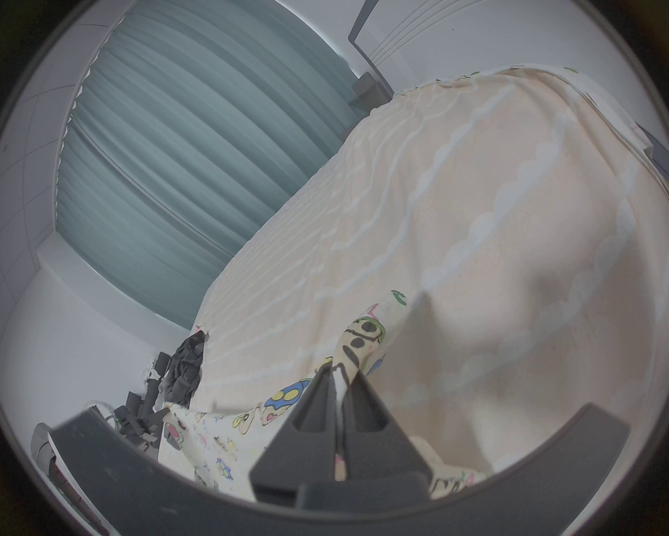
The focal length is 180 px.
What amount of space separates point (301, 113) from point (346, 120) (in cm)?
31.2

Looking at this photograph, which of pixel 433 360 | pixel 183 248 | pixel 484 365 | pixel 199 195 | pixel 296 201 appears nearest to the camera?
pixel 484 365

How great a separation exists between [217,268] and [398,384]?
184.8 cm

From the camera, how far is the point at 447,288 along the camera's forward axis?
0.412 feet

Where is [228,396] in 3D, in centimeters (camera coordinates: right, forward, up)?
(-22.9, 30.3, -27.6)

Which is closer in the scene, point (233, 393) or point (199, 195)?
point (233, 393)

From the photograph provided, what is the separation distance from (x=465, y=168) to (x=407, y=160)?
0.09m

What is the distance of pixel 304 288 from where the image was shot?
32.7 cm

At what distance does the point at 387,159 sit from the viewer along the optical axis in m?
0.24

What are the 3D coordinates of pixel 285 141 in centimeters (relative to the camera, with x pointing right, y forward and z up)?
(-33.1, 106.2, 86.5)

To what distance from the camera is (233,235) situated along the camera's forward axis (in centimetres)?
140.8

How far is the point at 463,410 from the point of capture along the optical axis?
3.36 inches

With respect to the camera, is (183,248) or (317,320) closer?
(317,320)

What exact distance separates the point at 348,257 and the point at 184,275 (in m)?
1.98

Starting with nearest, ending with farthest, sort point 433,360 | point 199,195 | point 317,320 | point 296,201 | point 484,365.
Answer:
1. point 484,365
2. point 433,360
3. point 317,320
4. point 296,201
5. point 199,195

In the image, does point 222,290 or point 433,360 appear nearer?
point 433,360

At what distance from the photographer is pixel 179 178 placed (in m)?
1.02

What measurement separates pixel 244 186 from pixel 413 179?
1.37 metres

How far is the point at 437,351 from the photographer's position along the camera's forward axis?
0.386 feet

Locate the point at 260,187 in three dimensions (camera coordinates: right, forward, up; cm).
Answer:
(-55.3, 122.4, 59.6)

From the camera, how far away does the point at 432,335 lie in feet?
0.41

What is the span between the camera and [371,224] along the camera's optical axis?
0.869ft

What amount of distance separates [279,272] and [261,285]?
87 mm
